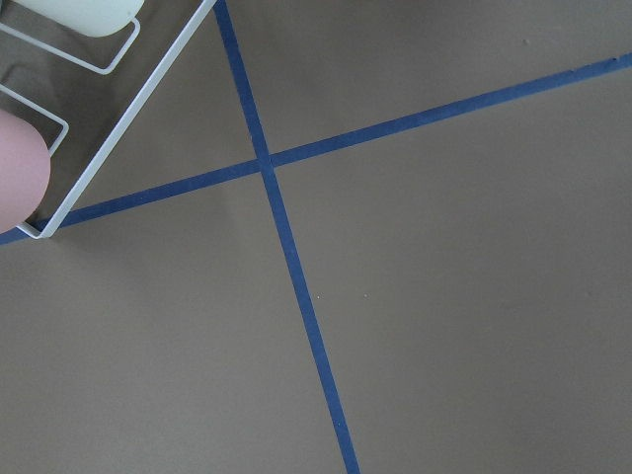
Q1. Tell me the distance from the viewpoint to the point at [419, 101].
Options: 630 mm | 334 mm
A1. 334 mm

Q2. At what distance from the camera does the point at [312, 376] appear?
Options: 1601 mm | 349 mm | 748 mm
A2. 349 mm

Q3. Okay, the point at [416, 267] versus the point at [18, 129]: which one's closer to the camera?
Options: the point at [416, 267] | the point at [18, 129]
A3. the point at [18, 129]

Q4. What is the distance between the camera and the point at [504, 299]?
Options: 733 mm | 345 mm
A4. 345 mm

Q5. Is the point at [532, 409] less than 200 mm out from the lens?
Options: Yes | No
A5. No

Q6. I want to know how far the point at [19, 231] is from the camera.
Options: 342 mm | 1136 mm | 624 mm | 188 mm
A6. 342 mm

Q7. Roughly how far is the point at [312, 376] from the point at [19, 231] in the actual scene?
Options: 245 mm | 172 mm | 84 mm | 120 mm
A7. 245 mm

